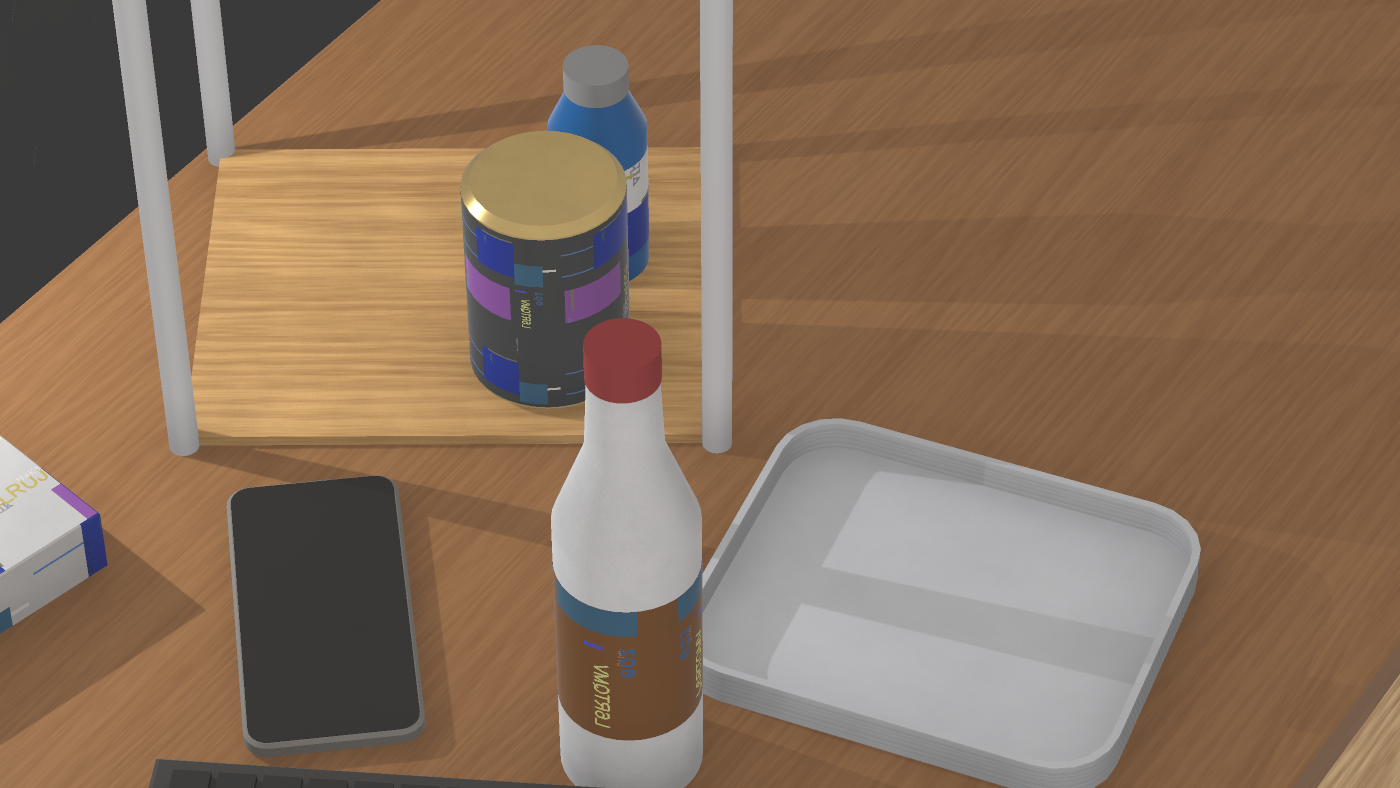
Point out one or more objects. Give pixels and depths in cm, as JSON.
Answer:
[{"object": "tray", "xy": [945, 605], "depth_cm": 176.7}, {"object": "bottle", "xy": [627, 580], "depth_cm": 159.6}]

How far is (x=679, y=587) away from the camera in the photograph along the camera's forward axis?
1611 mm

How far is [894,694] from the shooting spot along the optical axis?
5.669 ft

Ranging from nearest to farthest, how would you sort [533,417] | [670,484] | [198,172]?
[670,484], [533,417], [198,172]

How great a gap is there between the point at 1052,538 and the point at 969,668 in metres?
0.088

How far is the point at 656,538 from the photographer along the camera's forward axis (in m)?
1.590

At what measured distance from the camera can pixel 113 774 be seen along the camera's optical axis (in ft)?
5.579

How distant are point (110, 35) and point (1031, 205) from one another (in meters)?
0.598

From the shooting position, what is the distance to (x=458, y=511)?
181.5cm

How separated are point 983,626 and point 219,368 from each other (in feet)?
1.252

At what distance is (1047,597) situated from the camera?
177.0cm

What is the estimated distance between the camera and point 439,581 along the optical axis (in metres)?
1.783

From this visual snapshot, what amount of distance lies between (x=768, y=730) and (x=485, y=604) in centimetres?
14.3

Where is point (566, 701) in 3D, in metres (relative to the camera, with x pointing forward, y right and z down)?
(1.665, -0.055, 0.126)

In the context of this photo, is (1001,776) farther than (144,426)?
No

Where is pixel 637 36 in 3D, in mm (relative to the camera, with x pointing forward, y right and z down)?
(2067, -32, -182)

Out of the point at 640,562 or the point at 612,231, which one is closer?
the point at 640,562

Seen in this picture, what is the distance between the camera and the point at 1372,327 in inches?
74.90
